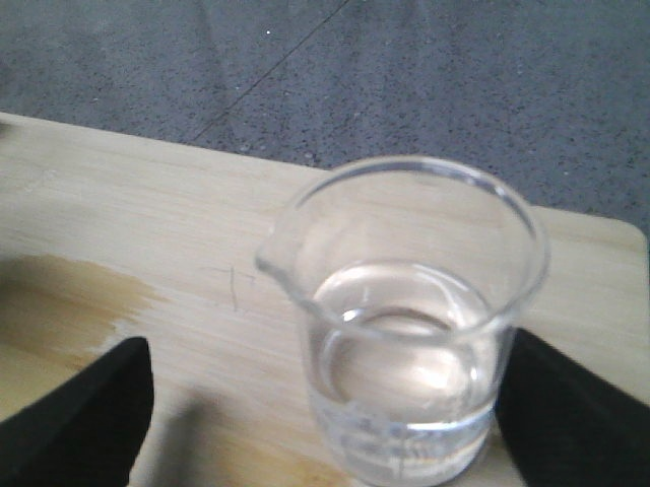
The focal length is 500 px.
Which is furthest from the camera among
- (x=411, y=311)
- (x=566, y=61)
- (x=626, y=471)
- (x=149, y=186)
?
(x=566, y=61)

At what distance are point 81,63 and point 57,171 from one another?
0.188 m

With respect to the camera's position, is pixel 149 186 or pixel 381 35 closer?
pixel 149 186

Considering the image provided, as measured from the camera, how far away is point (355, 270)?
0.520 feet

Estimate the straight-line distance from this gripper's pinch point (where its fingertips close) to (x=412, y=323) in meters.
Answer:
0.030

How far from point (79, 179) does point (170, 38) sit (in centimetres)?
22.7

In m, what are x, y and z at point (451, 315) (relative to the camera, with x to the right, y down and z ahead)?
(0.034, 0.023, 0.137)

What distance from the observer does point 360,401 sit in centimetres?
11.5

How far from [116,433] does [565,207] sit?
0.194 meters

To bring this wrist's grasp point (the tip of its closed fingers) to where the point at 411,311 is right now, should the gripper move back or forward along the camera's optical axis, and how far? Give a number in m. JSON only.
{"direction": "forward", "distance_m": 0.022}

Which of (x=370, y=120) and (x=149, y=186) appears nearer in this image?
(x=149, y=186)

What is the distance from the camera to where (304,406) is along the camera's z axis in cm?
13.3

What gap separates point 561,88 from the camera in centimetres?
29.9

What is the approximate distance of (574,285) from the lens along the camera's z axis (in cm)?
15.9

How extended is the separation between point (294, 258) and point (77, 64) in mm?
299

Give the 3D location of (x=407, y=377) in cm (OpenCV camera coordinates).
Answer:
(1.9, 3.5, 11.9)

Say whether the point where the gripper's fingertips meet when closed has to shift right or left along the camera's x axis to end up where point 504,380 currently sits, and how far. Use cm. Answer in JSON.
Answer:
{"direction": "right", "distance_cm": 3.8}

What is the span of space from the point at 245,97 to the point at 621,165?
0.706 feet

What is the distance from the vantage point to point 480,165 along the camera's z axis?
0.804 ft

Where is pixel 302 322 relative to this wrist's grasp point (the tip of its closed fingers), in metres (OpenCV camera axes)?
(-0.009, -0.006, 0.029)

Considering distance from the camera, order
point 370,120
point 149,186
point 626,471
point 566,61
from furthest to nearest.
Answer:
1. point 566,61
2. point 370,120
3. point 149,186
4. point 626,471

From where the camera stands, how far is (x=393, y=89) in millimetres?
314

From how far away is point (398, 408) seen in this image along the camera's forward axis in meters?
0.112

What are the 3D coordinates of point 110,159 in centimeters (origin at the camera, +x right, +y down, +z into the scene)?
(-10.3, -3.5, 23.6)

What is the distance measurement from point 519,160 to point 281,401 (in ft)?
0.570

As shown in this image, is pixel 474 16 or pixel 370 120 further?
pixel 474 16

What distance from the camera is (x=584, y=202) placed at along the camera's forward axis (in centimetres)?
21.9
